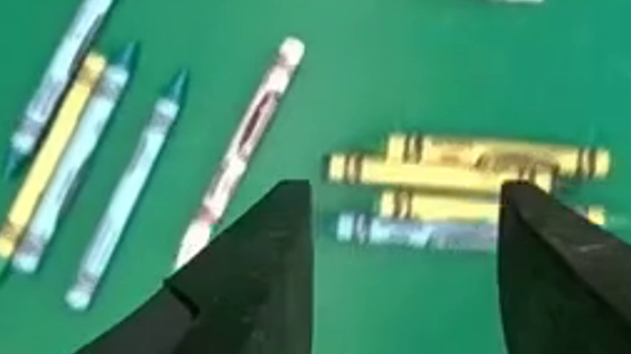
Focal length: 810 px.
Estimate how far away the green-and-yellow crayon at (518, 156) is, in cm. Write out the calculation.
Physical span ≈ 7.8 cm
Opposite edges: (387, 142), (610, 166)
Span in pixels = √((610 − 387)² + (166 − 142)²) = 224 px
Distance from the camera = focal length × physical span ÷ span in pixels = 810 × 7.8 ÷ 224 = 28.2 cm
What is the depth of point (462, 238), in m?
0.278
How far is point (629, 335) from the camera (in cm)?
6.9
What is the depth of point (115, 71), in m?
0.298
